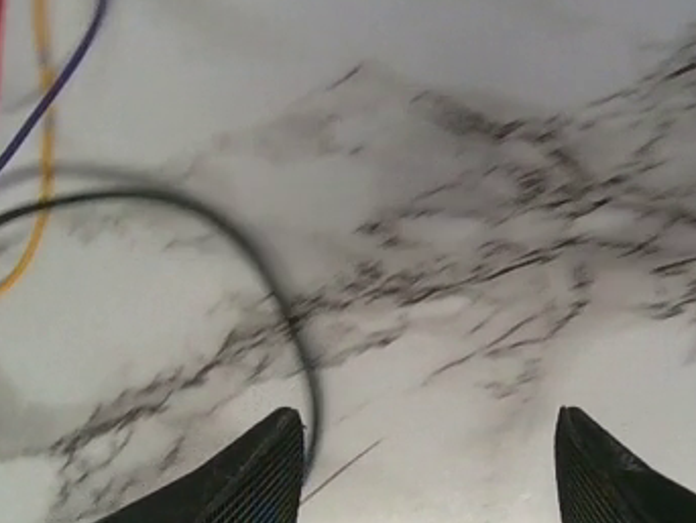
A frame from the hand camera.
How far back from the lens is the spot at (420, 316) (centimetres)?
approx. 18.4 centimetres
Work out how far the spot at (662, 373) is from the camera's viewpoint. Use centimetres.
approx. 17.6 centimetres
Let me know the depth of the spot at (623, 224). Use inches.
approx. 6.7 inches
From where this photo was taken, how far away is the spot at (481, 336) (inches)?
approx. 7.2 inches
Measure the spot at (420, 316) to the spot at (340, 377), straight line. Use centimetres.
approx. 2.5 centimetres
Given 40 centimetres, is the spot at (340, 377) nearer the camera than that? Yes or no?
yes
